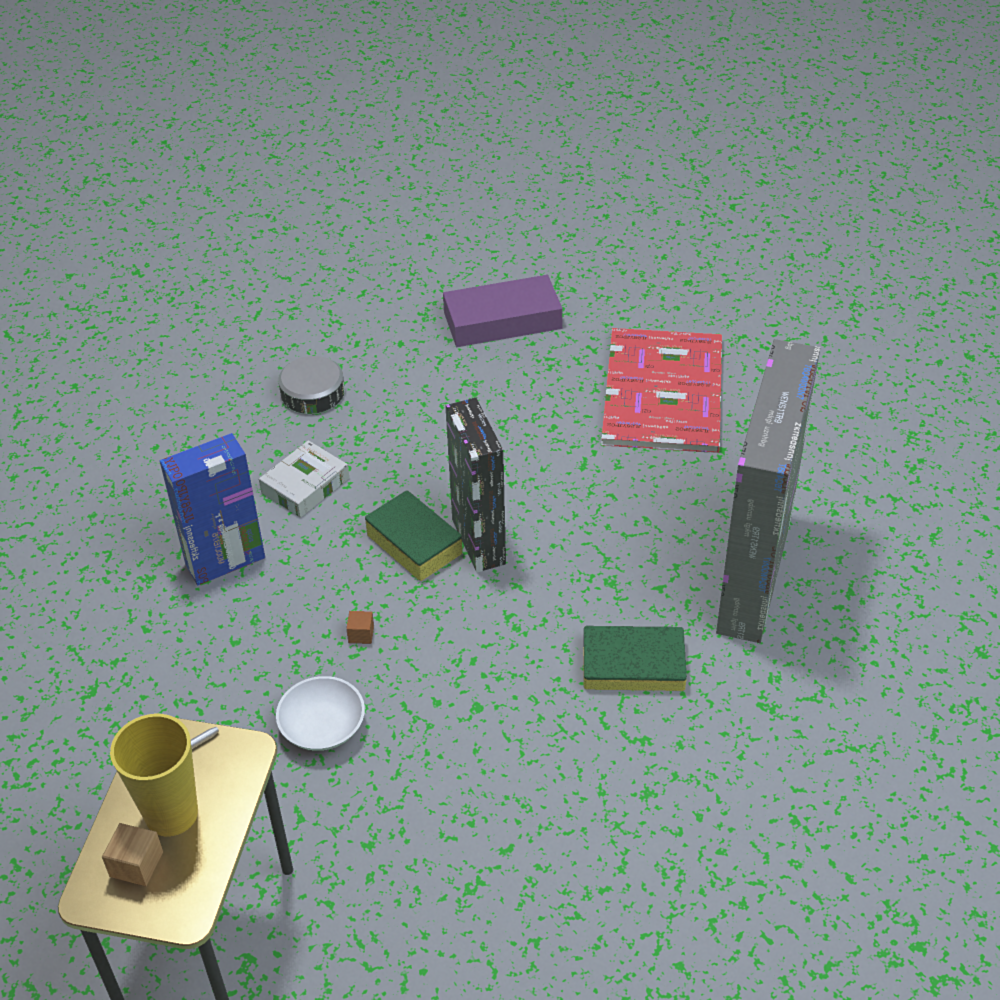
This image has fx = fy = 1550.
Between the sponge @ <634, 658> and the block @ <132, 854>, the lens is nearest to the block.
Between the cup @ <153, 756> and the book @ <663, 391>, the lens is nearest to the cup.
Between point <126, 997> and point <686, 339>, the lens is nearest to point <126, 997>.
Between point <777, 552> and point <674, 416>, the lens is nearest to point <777, 552>.
